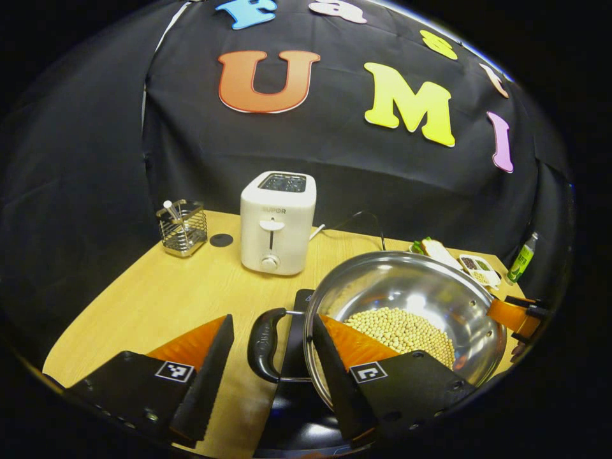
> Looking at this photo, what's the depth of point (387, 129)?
523 millimeters
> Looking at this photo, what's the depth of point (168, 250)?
392 millimeters
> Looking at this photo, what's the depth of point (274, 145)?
541 millimeters
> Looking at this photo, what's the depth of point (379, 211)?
652 millimeters
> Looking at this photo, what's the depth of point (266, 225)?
322 millimeters
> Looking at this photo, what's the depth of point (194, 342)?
80 millimeters
